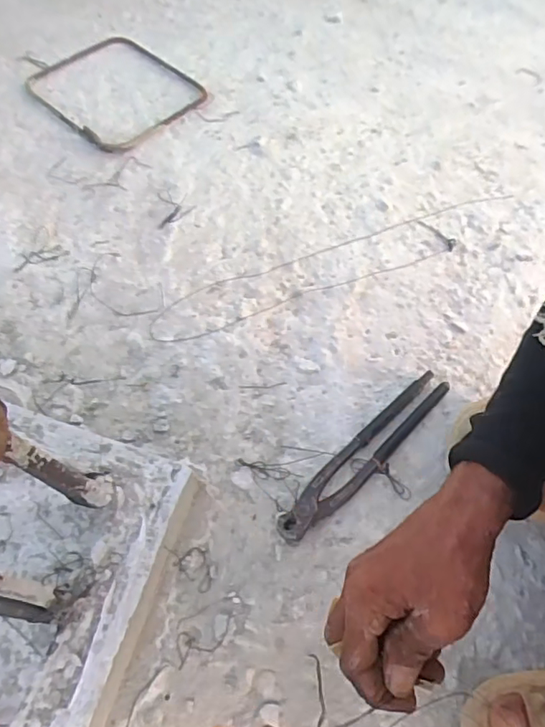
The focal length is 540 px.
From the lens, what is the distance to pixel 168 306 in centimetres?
61.1

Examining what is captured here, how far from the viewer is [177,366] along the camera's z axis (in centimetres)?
57.7

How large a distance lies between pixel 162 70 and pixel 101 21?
17.4cm

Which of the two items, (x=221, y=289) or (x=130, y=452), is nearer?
(x=130, y=452)

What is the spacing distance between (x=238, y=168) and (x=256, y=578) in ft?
1.674

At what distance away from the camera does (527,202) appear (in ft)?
2.256

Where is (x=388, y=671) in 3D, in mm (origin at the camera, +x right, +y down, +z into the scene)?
(73, 194, 337)

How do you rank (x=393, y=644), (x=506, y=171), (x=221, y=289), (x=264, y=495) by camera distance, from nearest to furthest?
(x=393, y=644)
(x=264, y=495)
(x=221, y=289)
(x=506, y=171)

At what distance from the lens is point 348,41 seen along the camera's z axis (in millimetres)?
836

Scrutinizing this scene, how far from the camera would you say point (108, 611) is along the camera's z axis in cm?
41.1

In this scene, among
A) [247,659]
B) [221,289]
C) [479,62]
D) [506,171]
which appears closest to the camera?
[247,659]

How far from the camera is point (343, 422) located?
0.543 metres

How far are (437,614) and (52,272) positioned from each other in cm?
55.3

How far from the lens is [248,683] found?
0.440 metres

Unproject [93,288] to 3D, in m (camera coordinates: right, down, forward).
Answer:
(-0.209, -0.088, 0.627)

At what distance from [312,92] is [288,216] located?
0.241m

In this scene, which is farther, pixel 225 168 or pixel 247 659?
pixel 225 168

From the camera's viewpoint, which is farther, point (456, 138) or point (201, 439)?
point (456, 138)

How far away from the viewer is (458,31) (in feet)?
2.771

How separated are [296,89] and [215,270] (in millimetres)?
348

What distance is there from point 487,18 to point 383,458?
2.543 ft

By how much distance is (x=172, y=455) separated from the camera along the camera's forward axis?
52.8 centimetres

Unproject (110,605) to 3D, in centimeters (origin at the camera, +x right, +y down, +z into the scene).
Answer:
(-12.5, 18.6, 41.2)
